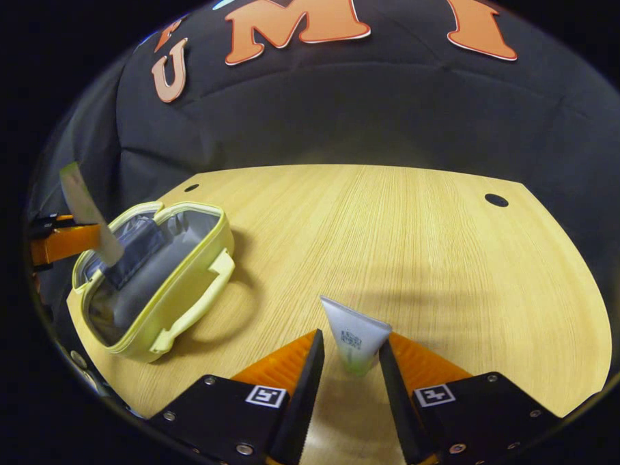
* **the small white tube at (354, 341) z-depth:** 113 millimetres
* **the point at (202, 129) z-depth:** 594 millimetres
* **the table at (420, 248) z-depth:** 261 millimetres
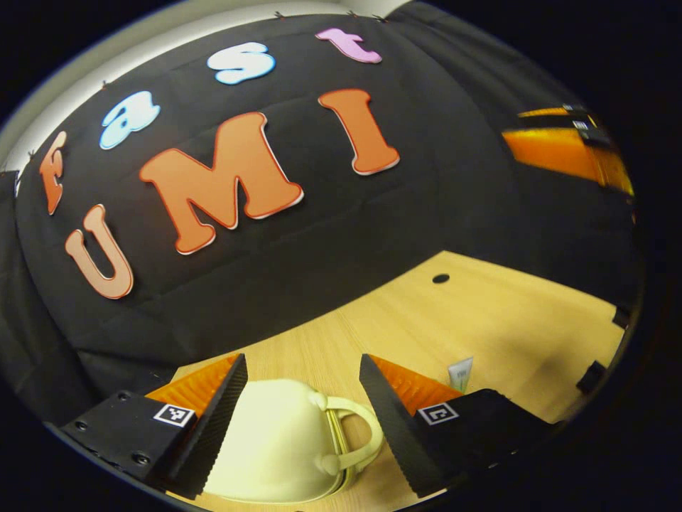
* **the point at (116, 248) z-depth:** 378 millimetres
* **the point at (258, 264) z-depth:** 548 millimetres
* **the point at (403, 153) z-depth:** 563 millimetres
